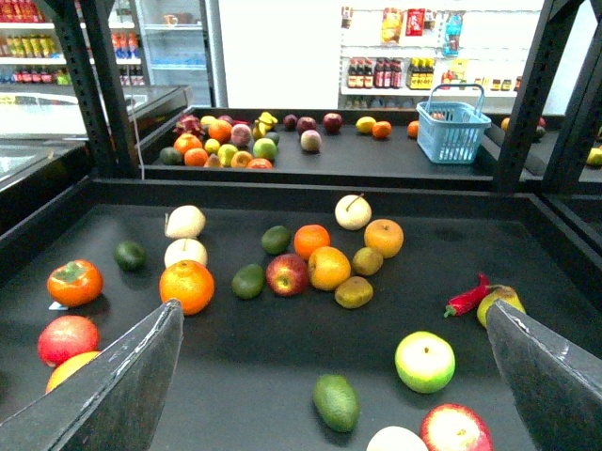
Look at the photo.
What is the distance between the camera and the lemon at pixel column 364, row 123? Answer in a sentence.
In camera coordinates, the lemon at pixel column 364, row 123 has a depth of 170.1cm.

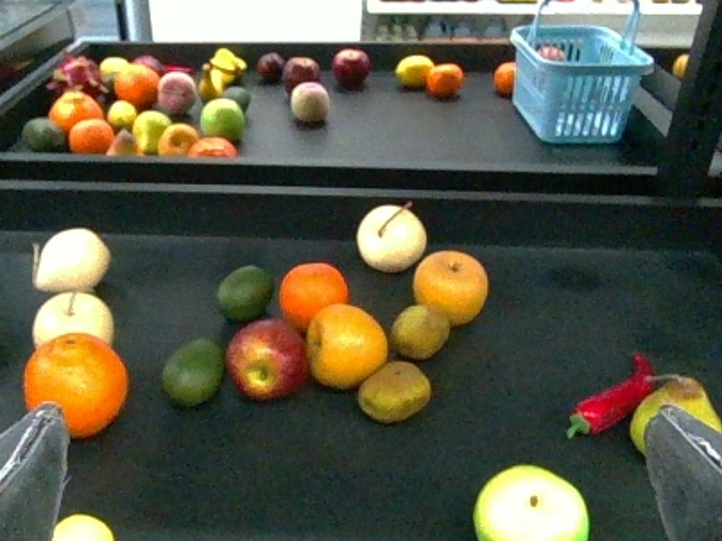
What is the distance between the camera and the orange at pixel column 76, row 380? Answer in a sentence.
In camera coordinates, the orange at pixel column 76, row 380 has a depth of 62.5cm.

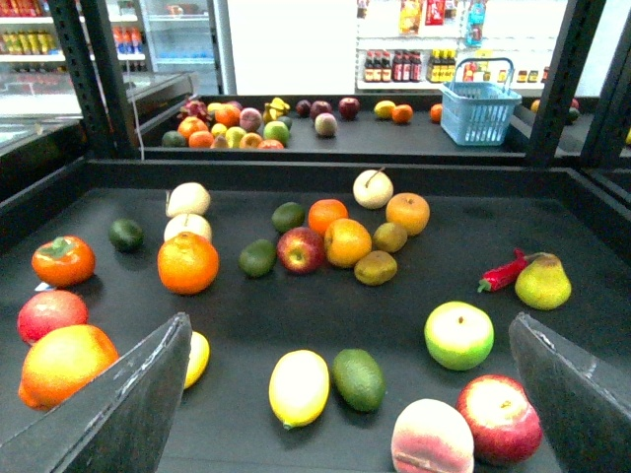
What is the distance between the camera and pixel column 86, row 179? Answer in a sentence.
In camera coordinates, pixel column 86, row 179 has a depth of 104.4cm.

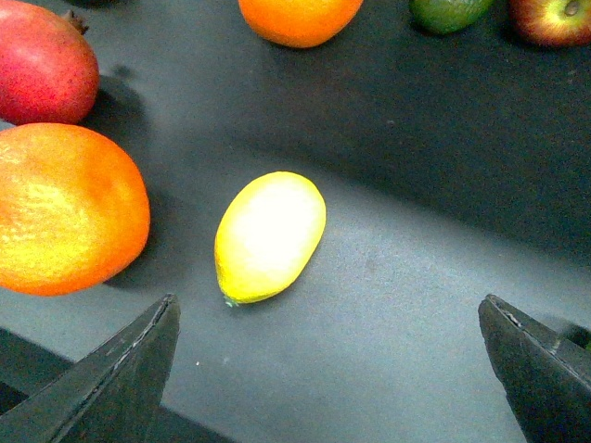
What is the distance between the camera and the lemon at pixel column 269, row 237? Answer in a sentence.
In camera coordinates, the lemon at pixel column 269, row 237 has a depth of 20.1cm.

